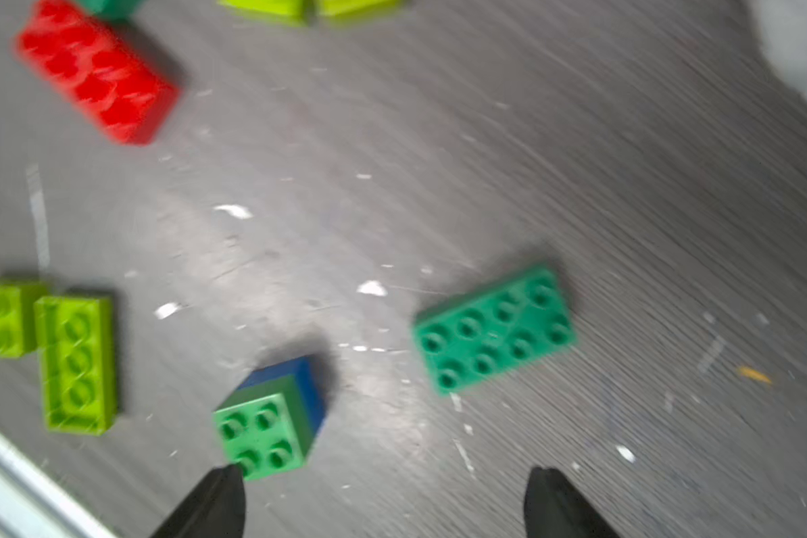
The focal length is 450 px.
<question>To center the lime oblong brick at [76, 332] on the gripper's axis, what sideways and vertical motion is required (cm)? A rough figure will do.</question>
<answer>left: 16 centimeters and down: 6 centimeters</answer>
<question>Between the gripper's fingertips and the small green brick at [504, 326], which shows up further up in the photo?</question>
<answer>the small green brick at [504, 326]</answer>
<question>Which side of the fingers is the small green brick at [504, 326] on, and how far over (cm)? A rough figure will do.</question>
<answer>right: 5 centimeters</answer>
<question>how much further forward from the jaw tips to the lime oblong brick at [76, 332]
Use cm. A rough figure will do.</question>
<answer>around 12 centimeters</answer>
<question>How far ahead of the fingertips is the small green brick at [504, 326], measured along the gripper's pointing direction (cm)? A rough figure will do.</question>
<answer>around 9 centimeters</answer>
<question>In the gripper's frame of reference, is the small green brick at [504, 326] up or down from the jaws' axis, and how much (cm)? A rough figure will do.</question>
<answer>down: 3 centimeters</answer>
